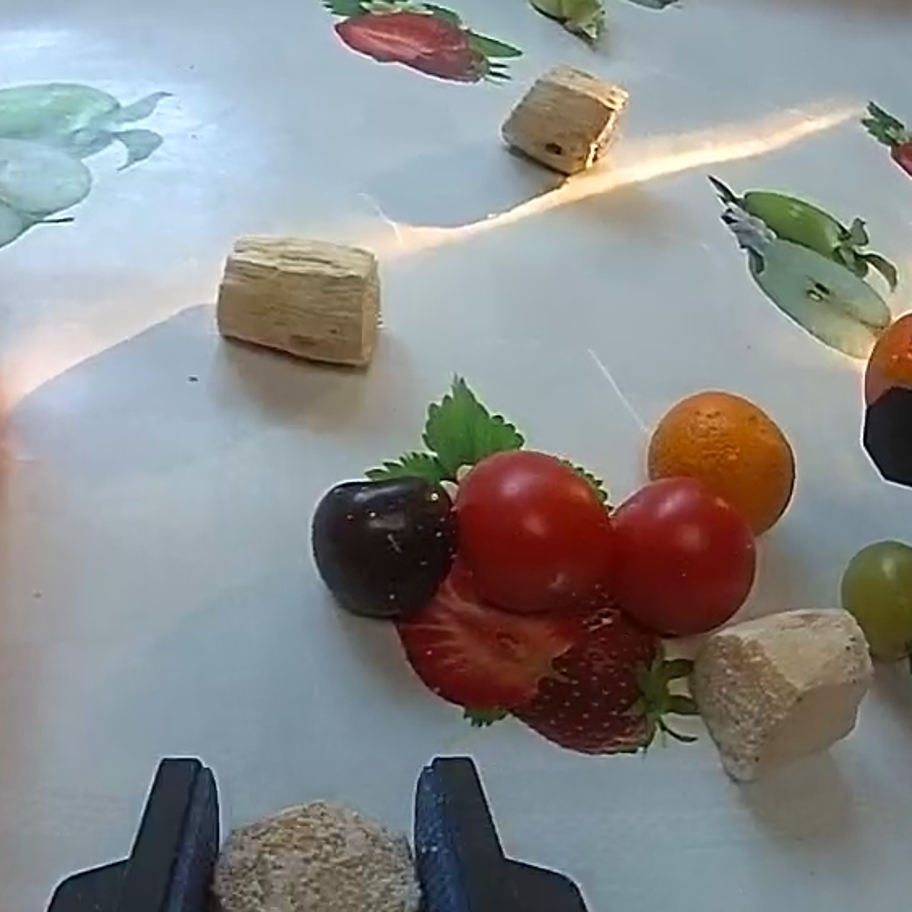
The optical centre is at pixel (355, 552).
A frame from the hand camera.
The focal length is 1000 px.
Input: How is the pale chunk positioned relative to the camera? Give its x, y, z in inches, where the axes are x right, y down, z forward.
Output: (3.5, 1.2, 6.8)
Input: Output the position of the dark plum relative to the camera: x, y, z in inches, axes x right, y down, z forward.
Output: (0.5, 0.1, 7.2)
